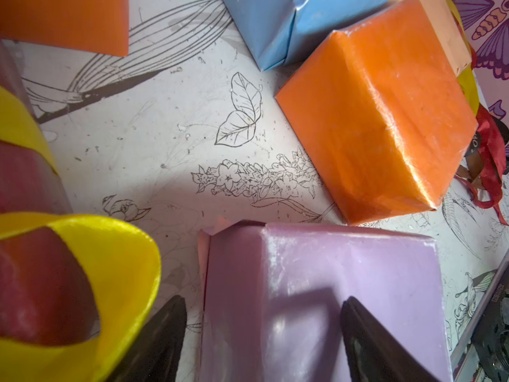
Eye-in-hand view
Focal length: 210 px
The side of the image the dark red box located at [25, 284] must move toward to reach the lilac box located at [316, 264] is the right.
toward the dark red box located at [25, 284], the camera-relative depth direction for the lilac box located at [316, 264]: closer
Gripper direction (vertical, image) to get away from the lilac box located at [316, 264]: down.
